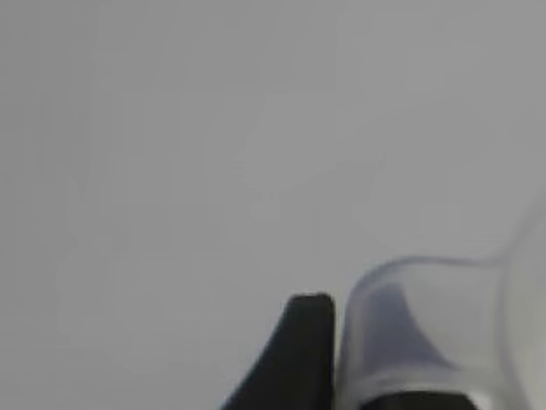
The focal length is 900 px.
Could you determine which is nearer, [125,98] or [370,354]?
[370,354]

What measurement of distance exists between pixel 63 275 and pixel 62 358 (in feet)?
0.107

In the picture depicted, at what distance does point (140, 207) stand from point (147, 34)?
6.6 cm

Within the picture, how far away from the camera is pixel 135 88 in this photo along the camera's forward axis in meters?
0.345

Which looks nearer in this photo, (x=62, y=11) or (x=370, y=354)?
(x=370, y=354)

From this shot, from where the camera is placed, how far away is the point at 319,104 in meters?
0.356

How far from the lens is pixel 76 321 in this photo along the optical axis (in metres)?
0.358

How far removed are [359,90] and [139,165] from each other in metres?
0.091

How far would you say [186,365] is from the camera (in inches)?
14.47

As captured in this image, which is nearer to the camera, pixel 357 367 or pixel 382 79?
pixel 357 367

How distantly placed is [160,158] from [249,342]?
0.083 metres

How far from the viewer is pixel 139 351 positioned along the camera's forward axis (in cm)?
36.4

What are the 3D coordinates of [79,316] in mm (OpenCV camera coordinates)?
(-74, 42, 358)

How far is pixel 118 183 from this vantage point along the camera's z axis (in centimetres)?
34.9

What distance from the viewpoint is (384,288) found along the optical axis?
0.350 m

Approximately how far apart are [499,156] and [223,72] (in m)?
0.122

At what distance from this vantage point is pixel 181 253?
359 millimetres

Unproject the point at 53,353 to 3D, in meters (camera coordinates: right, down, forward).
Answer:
(-0.083, 0.056, 0.359)

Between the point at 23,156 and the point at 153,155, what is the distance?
0.048 metres

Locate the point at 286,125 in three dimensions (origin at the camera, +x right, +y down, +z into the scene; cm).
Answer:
(0.5, -3.1, 35.5)

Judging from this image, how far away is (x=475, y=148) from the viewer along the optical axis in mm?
373
